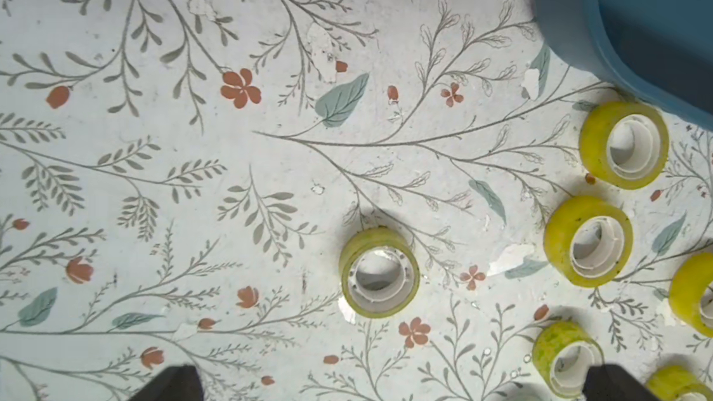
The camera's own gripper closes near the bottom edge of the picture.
**Depth to the roll at (587,236), please. Give it in inches. Number only.**
10.5

**Where is the roll at (587,236) left-right relative to the gripper fingers, and how far? Give it in inches. Number only. Positive means right.**
4.5

